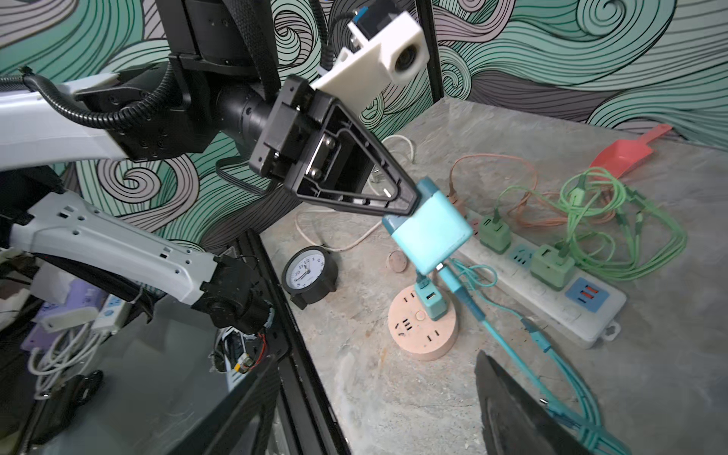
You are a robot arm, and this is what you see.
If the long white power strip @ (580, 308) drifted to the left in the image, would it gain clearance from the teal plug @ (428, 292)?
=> no
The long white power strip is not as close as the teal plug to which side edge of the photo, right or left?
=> left
